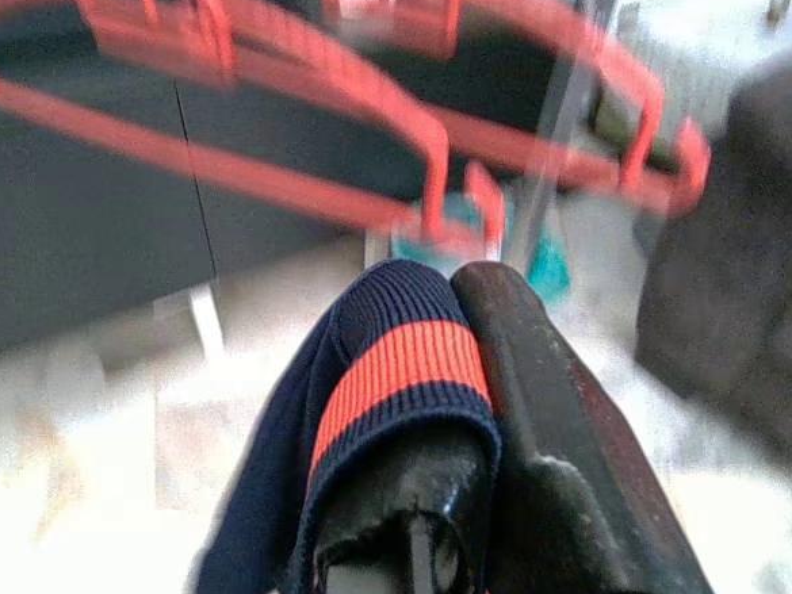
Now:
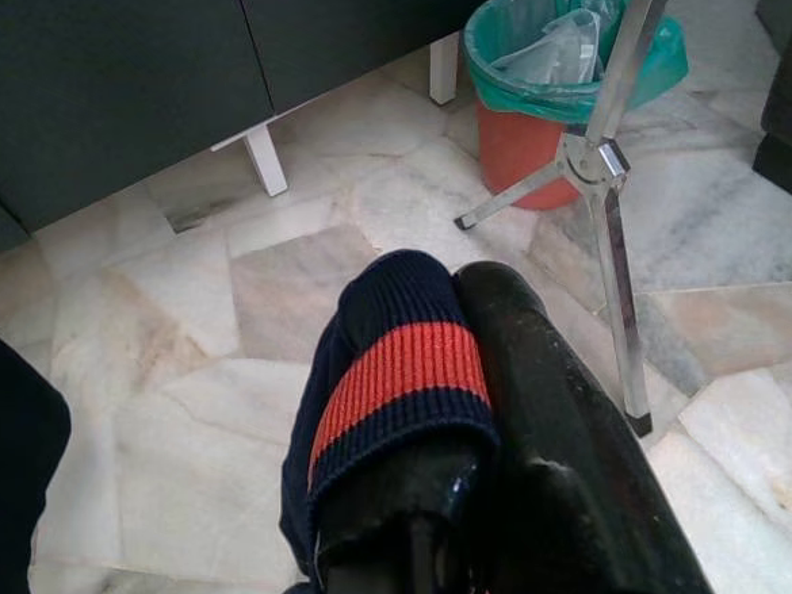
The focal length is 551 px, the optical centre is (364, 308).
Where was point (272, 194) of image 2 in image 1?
[207, 347]
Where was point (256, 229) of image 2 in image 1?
[187, 380]
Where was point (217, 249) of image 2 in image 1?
[145, 399]
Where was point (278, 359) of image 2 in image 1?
[190, 510]
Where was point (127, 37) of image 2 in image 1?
[89, 215]
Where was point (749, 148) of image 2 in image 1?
[629, 340]
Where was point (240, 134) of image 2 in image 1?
[183, 291]
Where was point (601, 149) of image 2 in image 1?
hidden
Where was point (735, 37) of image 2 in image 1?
[616, 245]
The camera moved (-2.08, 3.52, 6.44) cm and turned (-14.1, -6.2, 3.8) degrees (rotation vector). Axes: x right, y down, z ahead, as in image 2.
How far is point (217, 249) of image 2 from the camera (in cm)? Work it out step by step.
Same point in image 1: (145, 399)
Lens distortion: small
With the camera's turn undone = (145, 399) rotated by (14.1, 6.2, -3.8) degrees = (216, 273)
Disparity in y = 273 - 249 = 24 px
Pixels from centre = 273 - 308 = -35 px
Depth = (focal length * move down - pixels from centre * move ahead) / disparity = (551 * 3.52 - (-35) * 6.44) / 24 = (1939.52 - (-225.4)) / 24 = 2164.92 / 24 = 90.2 cm
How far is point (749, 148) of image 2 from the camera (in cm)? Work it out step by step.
Same point in image 1: (629, 340)
Lens distortion: small
With the camera's turn undone = (629, 340) rotated by (14.1, 6.2, -3.8) degrees = (711, 179)
Disparity in x = 711 - 749 = -38 px
Pixels from centre = 711 - 364 = 347 px
Depth = (focal length * move right - pixels from centre * move ahead) / disparity = (551 * (-2.08) - 347 * 6.44) / (-38) = (-1146.08 - 2234.68) / (-38) = -3380.76 / (-38) = 89.0 cm
